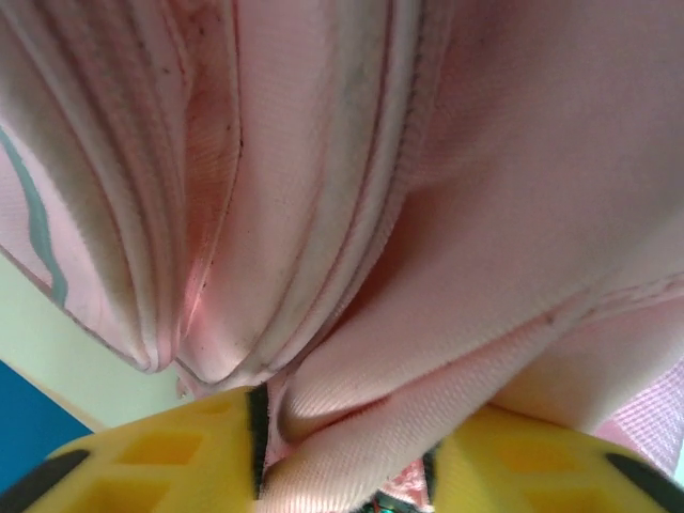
I need to know which is nearer the camera, the spot at (124, 371) or the spot at (168, 110).
spot at (168, 110)
Is it more than 5.2 inches from the camera to the spot at (522, 74)?
No.
From the camera, how far is the spot at (453, 414), in inches? Number only.
2.5
Determine the distance from the spot at (494, 378) to the spot at (522, 74). Report lengths in inches. Number only.
1.8
Judging from the image, how far is the spot at (453, 414) from the spot at (131, 91), in inches? Number only.
2.9
I want to know how far the spot at (494, 378) is from the camera. Report lengths in inches. Number only.
2.5
What's the camera depth reading for the spot at (280, 171), in inches? Number only.
2.9
